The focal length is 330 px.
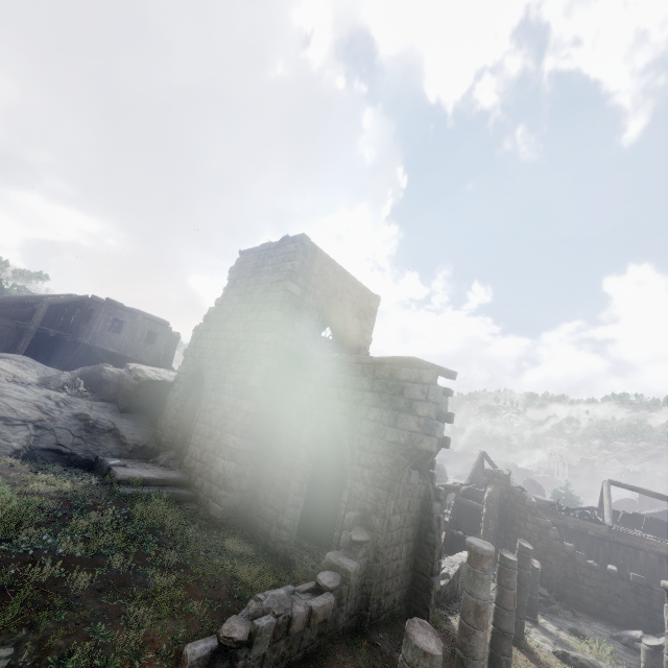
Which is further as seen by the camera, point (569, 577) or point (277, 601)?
point (569, 577)

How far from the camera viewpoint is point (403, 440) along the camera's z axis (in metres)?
8.74

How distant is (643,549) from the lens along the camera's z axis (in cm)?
2067

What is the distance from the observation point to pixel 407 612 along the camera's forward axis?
399 inches

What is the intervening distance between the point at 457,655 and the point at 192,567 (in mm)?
5843

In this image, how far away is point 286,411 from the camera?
1172 centimetres

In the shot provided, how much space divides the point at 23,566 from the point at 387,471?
737 cm

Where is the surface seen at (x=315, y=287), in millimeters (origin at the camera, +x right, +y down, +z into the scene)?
(-748, -1901, 13672)

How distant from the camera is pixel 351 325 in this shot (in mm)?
15508

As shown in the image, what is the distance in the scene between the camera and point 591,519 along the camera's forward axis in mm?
23281

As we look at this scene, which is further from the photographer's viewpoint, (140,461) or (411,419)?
(140,461)

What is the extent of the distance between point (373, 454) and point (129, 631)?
5972mm

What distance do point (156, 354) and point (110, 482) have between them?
50.8 feet

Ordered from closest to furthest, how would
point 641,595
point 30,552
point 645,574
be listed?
point 30,552 → point 641,595 → point 645,574

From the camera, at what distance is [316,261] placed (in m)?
13.7

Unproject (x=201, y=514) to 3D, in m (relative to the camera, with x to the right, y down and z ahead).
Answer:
(-4.12, 5.62, 10.42)

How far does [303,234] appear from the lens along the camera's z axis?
1311 cm

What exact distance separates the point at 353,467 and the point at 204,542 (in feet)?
14.6

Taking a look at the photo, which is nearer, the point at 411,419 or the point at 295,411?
the point at 411,419

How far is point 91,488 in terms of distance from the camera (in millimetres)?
9578

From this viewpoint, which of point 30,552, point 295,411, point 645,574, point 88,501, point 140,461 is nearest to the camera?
point 30,552

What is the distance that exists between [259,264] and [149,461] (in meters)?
8.88

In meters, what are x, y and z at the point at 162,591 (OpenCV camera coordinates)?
(-3.27, 4.90, 6.37)
